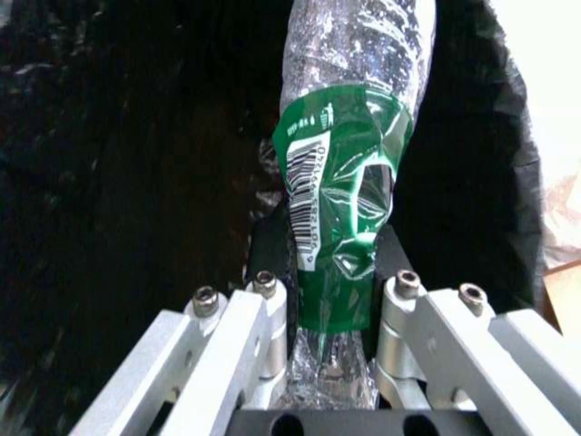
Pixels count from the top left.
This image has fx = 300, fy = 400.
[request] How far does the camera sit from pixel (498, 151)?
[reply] approx. 15.0 centimetres
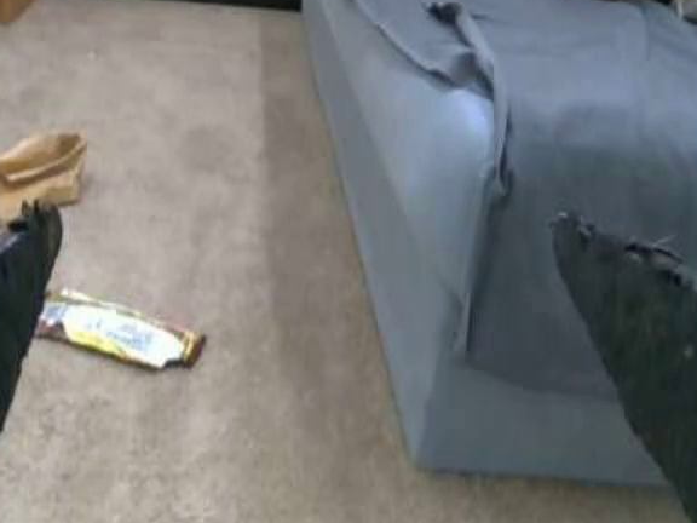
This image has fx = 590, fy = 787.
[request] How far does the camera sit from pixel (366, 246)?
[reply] approx. 81.7 centimetres
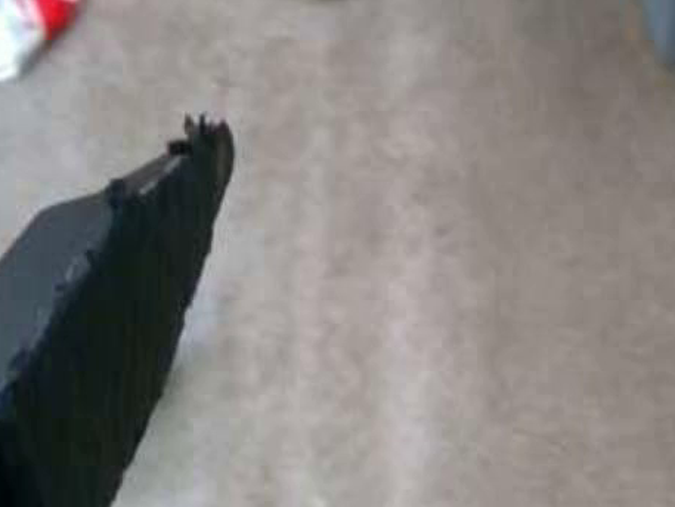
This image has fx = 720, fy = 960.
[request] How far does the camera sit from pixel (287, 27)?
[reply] approx. 65.1 centimetres
